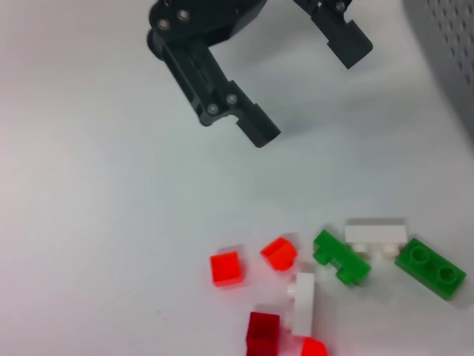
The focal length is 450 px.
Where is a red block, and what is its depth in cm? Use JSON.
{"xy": [264, 325], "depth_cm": 22.6}
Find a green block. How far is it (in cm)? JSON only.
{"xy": [417, 259], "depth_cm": 23.1}
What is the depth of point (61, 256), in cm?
26.8
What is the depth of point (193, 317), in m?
0.241
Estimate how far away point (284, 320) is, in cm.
23.4
